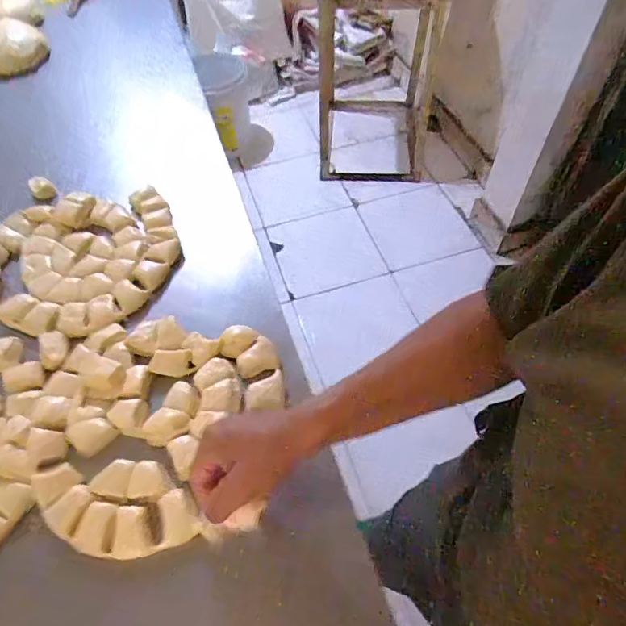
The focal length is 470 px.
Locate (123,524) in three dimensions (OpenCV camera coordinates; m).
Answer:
(-0.205, 0.230, 0.505)

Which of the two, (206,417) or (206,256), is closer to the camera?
(206,417)

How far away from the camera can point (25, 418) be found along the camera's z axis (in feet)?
1.877

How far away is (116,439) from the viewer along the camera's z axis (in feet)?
1.856

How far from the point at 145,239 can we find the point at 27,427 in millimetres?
318

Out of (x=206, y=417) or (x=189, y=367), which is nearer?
(x=206, y=417)

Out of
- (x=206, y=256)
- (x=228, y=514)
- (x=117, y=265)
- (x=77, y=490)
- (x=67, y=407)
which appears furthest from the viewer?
(x=206, y=256)

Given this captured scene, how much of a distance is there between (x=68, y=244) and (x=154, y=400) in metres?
0.318

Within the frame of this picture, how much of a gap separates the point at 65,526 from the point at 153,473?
0.103 m

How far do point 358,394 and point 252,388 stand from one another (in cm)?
17.8

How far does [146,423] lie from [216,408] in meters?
0.085

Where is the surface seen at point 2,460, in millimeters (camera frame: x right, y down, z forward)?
(-362, 171, 542)

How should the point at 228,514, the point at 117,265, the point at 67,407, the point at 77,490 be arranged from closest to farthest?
the point at 228,514 → the point at 77,490 → the point at 67,407 → the point at 117,265

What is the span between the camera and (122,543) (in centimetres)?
49.7

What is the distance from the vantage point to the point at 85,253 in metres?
0.725

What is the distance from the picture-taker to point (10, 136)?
43.37 inches

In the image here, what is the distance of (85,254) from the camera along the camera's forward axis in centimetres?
72.5

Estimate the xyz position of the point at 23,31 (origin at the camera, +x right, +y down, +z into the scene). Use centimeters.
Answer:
(-65.5, -63.9, 105.6)

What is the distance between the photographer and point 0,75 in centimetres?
108.0

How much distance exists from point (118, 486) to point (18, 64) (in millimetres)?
1046

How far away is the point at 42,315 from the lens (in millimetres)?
662

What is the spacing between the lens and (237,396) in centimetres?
58.3
